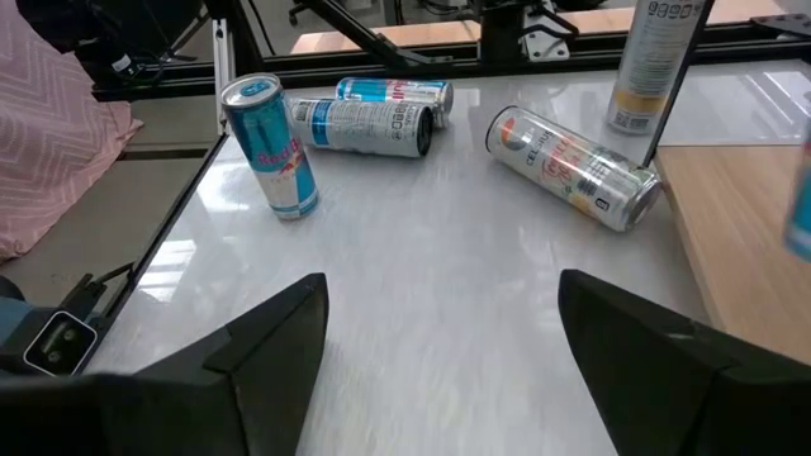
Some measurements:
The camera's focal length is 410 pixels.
Question: How broad is the can at (x=606, y=185)? (Unit: metres) Leave out the unit.
Answer: 0.05

Question: Would the blue-and-silver canned beverage at (x=255, y=107) go between two walls 0.02 m apart? Yes or no?
Answer: no

Question: What is the true length of the blue-and-silver canned beverage at (x=255, y=107), not its size in pixels? (Unit: metres) Leave out the unit.
Answer: 0.14

Question: Looking at this picture, how long is the can at (x=606, y=185)? (Unit: metres) Leave out the unit.
Answer: 0.16

Question: Estimate depth: the pink cloth. (Unit: metres) Leave out the unit.
Answer: 1.85

